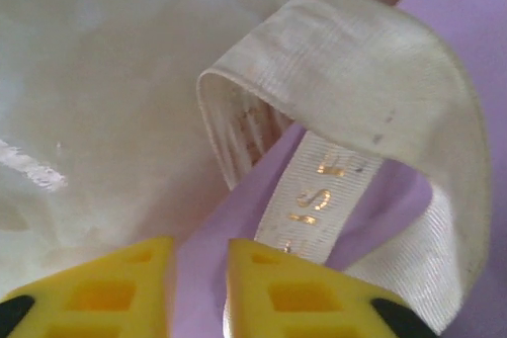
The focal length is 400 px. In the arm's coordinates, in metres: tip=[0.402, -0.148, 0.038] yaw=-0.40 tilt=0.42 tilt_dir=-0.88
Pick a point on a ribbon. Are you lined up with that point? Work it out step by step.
Ribbon: at (357, 68)
Spot straight below the gripper: (172, 190)
Error right in the picture ≈ 0.035 m
Error up in the picture ≈ 0.042 m
Picture right, in the arm's axes = (cos(yaw), sin(yaw)) = (cos(-0.40), sin(-0.40)) = (0.921, -0.389)
Picture up, in the arm's axes = (-sin(yaw), cos(yaw)) = (0.389, 0.921)
Move = error right * picture right + error up * picture up = 0.035 * (0.921, -0.389) + 0.042 * (0.389, 0.921) = (0.049, 0.025) m
Goal = tip + move = (0.402, -0.148) + (0.049, 0.025) = (0.451, -0.123) m
Distance to move = sqrt(0.049^2 + 0.025^2) = 0.055 m
Lined up (within 0.02 m)? 0.055 >= 0.02, so no
